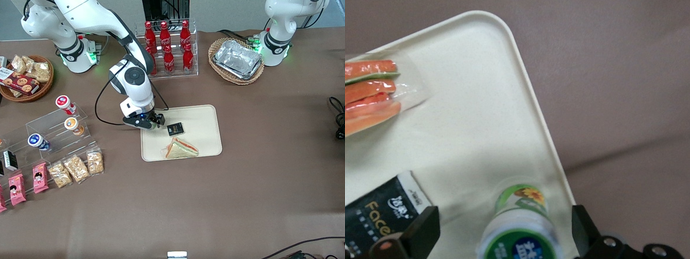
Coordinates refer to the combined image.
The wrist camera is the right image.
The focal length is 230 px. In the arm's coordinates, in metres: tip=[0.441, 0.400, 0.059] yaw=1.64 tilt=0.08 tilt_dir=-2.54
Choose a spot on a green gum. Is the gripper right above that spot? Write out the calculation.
Green gum: pixel (522, 236)
Where the gripper would land: (507, 208)
Error right in the picture ≈ 0.011 m
Error up in the picture ≈ -0.011 m
Picture right, in the arm's axes = (cos(yaw), sin(yaw)) = (cos(1.64), sin(1.64)) = (-0.069, 0.998)
Picture up, in the arm's axes = (-sin(yaw), cos(yaw)) = (-0.998, -0.069)
Move = error right × picture right + error up × picture up = 0.011 × (-0.069, 0.998) + (-0.011) × (-0.998, -0.069) = (0.010, 0.012) m
Goal = tip + move = (0.441, 0.400) + (0.010, 0.012) = (0.451, 0.412) m
Length of the move = √(0.010² + 0.012²) = 0.016 m
Lined up (within 0.02 m)? 0.016 < 0.02, so yes
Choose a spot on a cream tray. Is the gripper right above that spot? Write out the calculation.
Cream tray: pixel (478, 106)
Where the gripper would land: (507, 208)
Error right in the picture ≈ -0.033 m
Error up in the picture ≈ 0.073 m
Picture right, in the arm's axes = (cos(yaw), sin(yaw)) = (cos(1.64), sin(1.64)) = (-0.069, 0.998)
Picture up, in the arm's axes = (-sin(yaw), cos(yaw)) = (-0.998, -0.069)
Move = error right × picture right + error up × picture up = -0.033 × (-0.069, 0.998) + 0.073 × (-0.998, -0.069) = (-0.071, -0.038) m
Goal = tip + move = (0.441, 0.400) + (-0.071, -0.038) = (0.370, 0.362) m
Length of the move = √((-0.071)² + (-0.038)²) = 0.081 m
Lined up (within 0.02 m)? 0.081 ≥ 0.02, so no
